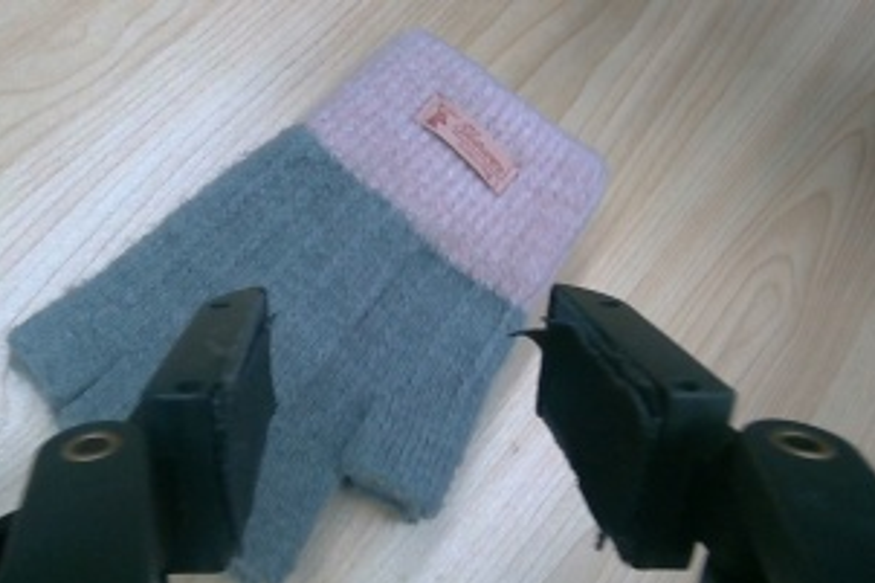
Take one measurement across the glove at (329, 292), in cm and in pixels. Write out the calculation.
Actual size ≈ 10.5 cm
Endpoints: (235, 167), (460, 466)
Apparent size = √((460 − 235)² + (466 − 167)²) = 374 px
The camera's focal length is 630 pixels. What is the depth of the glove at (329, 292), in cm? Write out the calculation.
Depth = focal length × actual size ÷ apparent size = 630 × 10.5 ÷ 374 = 17.7 cm
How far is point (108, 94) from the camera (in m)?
0.20
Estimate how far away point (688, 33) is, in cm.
25.5
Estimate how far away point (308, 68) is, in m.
0.22
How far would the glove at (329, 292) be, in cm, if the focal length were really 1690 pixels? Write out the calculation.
Depth = focal length × actual size ÷ apparent size = 1690 × 10.5 ÷ 374 = 47.4 cm
